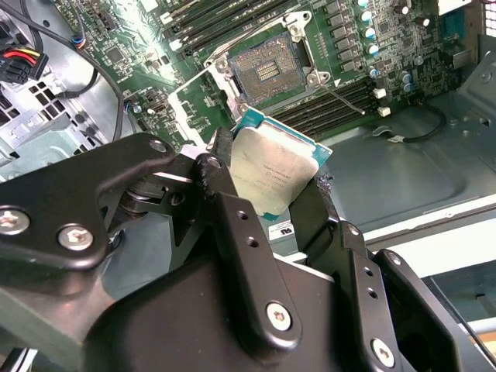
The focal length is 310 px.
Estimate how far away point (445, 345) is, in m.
0.081
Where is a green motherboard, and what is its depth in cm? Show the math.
Location: (191, 62)
Edges: (111, 74), (455, 74)
Size in the image = 455 - 111 = 344 px
True size ≈ 32.4 cm
Depth = focal length * true size / size in the image = 310 * 32.4 / 344 = 29.2 cm
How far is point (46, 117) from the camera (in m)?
0.290
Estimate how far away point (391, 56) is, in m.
0.276
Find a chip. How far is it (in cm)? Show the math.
Location: (267, 70)
Edges: (238, 82), (297, 57)
Size in the image = sqrt((297 - 238)^2 + (82 - 57)^2) = 64 px
True size ≈ 5.8 cm
Depth = focal length * true size / size in the image = 310 * 5.8 / 64 = 28.1 cm
